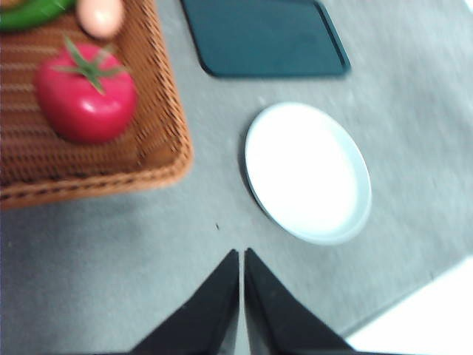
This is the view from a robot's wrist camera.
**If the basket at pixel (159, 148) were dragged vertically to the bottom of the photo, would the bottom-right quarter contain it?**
No.

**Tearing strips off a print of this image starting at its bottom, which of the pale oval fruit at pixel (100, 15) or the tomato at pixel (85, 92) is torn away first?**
The tomato.

